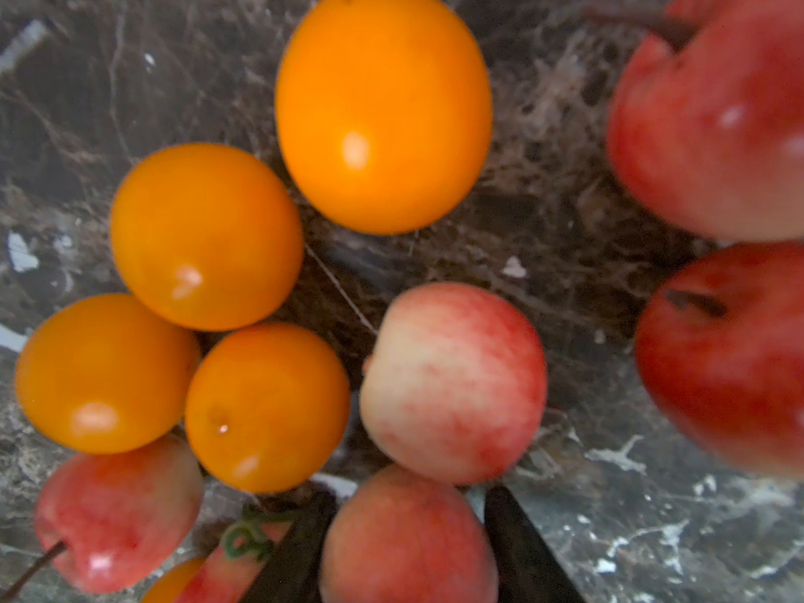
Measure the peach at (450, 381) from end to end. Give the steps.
True span ≈ 2.9 cm
Edge pixels: (373, 351), (540, 416)
Span in the image = sqrt((540 - 373)^2 + (416 - 351)^2) = 179 px
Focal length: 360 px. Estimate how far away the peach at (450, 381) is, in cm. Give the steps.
Distance from the camera = focal length * true span / span in the image = 360 * 2.9 / 179 = 5.8 cm
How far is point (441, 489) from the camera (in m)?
0.081
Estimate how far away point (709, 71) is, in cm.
4.2
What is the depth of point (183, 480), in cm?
9.7
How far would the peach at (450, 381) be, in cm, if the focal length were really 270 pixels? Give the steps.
Distance from the camera = focal length * true span / span in the image = 270 * 2.9 / 179 = 4.4 cm
